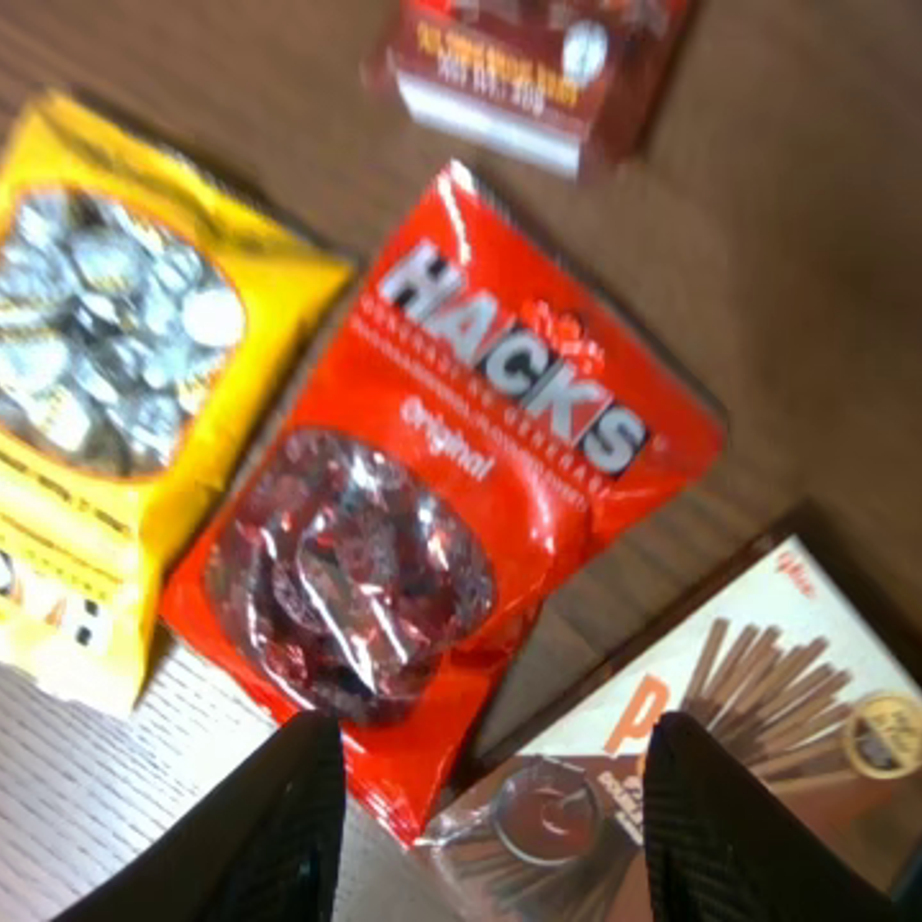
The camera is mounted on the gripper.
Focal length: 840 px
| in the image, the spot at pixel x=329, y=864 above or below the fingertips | below |
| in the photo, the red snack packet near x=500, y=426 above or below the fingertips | above |
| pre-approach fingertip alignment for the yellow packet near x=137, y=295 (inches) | left 4, up 0 |
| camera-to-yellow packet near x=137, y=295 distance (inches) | 10 |
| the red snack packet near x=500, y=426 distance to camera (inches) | 9 |
